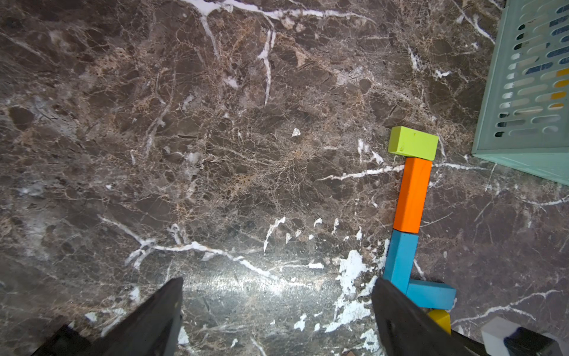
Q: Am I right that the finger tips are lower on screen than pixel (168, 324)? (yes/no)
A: No.
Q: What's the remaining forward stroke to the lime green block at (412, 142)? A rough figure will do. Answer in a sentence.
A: Along where the gripper points, the separation between its tips and the lime green block at (412, 142) is 18 cm.
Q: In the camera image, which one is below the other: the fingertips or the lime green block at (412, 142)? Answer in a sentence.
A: In the camera image, the fingertips are below the lime green block at (412, 142).
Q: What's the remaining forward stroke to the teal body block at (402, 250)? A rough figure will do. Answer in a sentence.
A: Along where the gripper points, the separation between its tips and the teal body block at (402, 250) is 13 cm.
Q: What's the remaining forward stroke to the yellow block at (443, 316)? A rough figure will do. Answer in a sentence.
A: Along where the gripper points, the separation between its tips and the yellow block at (443, 316) is 11 cm.
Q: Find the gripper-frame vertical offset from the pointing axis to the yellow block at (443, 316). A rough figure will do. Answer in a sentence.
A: The up/down offset of the yellow block at (443, 316) from the tool axis, in the gripper's frame, is 21 cm down.
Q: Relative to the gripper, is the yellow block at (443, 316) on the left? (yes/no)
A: No
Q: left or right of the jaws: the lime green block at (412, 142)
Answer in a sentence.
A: The lime green block at (412, 142) lies to the gripper's right.
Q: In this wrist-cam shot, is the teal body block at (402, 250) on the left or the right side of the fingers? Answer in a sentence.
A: Horizontally, the teal body block at (402, 250) is offset from the gripper to the right.
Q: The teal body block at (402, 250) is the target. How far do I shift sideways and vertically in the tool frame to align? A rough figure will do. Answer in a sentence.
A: The alignment correction needed for the teal body block at (402, 250) in the gripper's frame is 16 cm right and 11 cm down.
